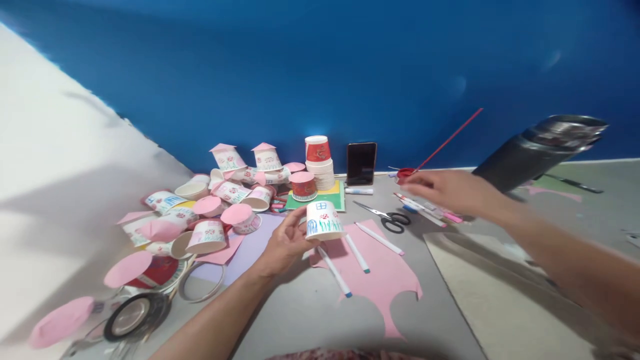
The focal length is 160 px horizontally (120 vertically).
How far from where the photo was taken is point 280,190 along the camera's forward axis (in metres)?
0.491

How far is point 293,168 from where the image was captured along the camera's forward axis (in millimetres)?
444

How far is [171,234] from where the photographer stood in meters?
0.318

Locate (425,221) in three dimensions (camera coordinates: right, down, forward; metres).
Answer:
(0.255, 0.122, 0.366)

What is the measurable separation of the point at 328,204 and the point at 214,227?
266 millimetres

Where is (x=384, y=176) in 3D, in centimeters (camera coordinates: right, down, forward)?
(22.0, -2.1, 50.2)

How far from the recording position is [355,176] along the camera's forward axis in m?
0.532

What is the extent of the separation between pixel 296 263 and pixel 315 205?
0.562 ft

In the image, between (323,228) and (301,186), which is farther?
(301,186)

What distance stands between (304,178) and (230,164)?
0.187 meters

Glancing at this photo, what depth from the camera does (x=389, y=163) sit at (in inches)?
20.57

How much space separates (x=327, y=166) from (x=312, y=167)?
39mm

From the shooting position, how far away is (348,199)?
17.58 inches

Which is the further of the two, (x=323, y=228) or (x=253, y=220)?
(x=253, y=220)

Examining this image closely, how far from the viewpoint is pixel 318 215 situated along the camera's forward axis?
0.855 ft

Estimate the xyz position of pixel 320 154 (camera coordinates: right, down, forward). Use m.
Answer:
(0.014, -0.086, 0.383)

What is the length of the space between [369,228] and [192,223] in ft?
1.321

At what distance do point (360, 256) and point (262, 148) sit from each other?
1.257ft

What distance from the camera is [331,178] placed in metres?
0.448

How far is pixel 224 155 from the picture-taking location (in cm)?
38.4
